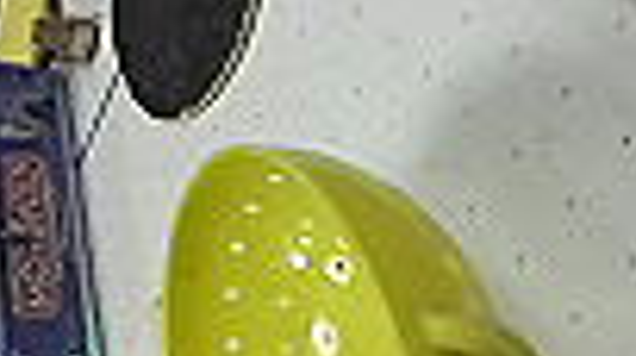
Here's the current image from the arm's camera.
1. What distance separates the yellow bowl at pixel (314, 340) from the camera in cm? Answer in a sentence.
Measured from the camera, the yellow bowl at pixel (314, 340) is 20.3 cm away.
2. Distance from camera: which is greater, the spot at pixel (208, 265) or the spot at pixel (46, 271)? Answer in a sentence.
Out of the spot at pixel (208, 265) and the spot at pixel (46, 271), the one further from the camera is the spot at pixel (46, 271).
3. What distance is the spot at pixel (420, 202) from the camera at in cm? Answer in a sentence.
Relative to the camera, the spot at pixel (420, 202) sits at a depth of 21.7 cm.
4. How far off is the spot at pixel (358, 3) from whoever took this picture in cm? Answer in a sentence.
The depth of the spot at pixel (358, 3) is 25.2 cm.
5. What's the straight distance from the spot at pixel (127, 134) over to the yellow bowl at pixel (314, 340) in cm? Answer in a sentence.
The straight-line distance between the spot at pixel (127, 134) and the yellow bowl at pixel (314, 340) is 25.9 cm.
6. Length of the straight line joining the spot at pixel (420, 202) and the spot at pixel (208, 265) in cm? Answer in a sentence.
In the real scene, the spot at pixel (420, 202) and the spot at pixel (208, 265) are separated by 8.2 cm, point to point.
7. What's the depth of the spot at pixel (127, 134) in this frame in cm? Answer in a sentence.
The spot at pixel (127, 134) lies at roughly 40.9 cm from the camera.
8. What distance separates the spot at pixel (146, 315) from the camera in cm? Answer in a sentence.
The camera depth at the spot at pixel (146, 315) is 37.1 cm.
